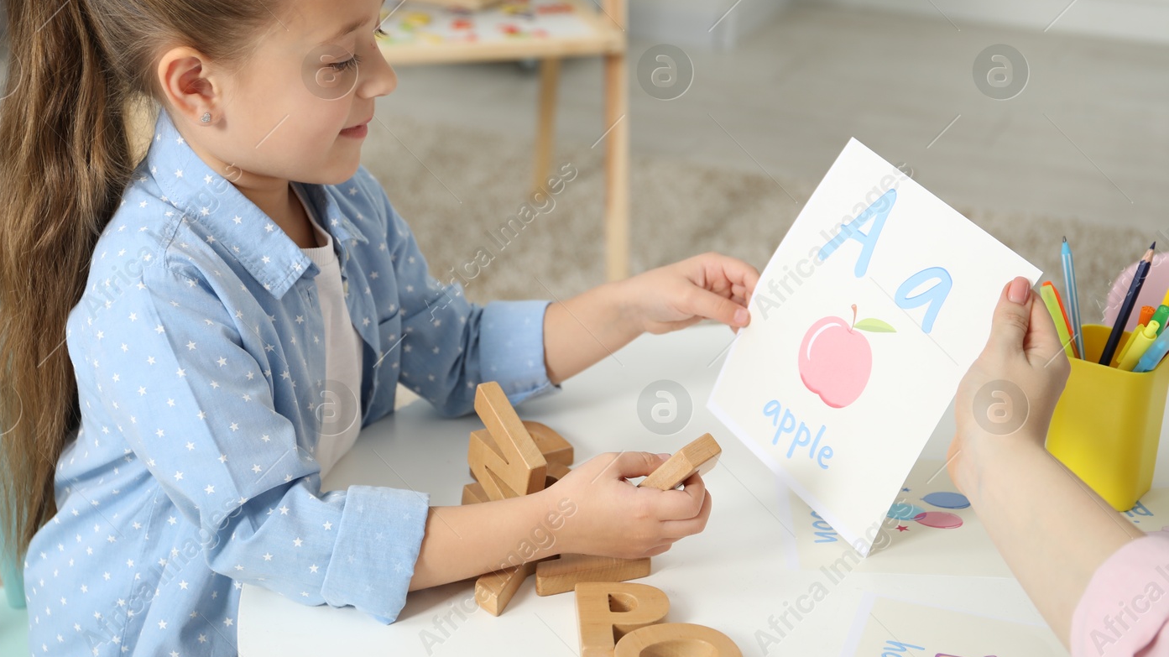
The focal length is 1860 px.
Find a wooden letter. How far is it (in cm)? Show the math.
Pixel: (503, 448)
Opposite edges: (484, 383), (518, 495)
Apparent size = √((518 - 484)² + (495 - 383)²) = 117 px
True size ≈ 6.7 cm
Depth = focal length × true size / apparent size = 1860 × 6.7 / 117 = 106.5 cm
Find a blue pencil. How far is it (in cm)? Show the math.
Pixel: (1072, 296)
Opposite edges: (1063, 237), (1081, 357)
Apparent size = √((1081 - 1063)² + (357 - 237)²) = 121 px
True size ≈ 7.0 cm
Depth = focal length × true size / apparent size = 1860 × 7.0 / 121 = 107.6 cm
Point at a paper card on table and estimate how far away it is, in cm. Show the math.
Pixel: (860, 339)
Opposite edges: (804, 497), (913, 182)
Apparent size = √((913 - 804)² + (497 - 182)²) = 333 px
True size ≈ 19.1 cm
Depth = focal length × true size / apparent size = 1860 × 19.1 / 333 = 106.7 cm
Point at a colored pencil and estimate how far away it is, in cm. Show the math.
Pixel: (1128, 305)
Opposite edges: (1102, 363), (1153, 242)
Apparent size = √((1153 - 1102)² + (363 - 242)²) = 131 px
True size ≈ 7.5 cm
Depth = focal length × true size / apparent size = 1860 × 7.5 / 131 = 106.5 cm
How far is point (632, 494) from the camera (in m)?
1.013
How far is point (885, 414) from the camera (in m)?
1.044
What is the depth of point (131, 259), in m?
1.087
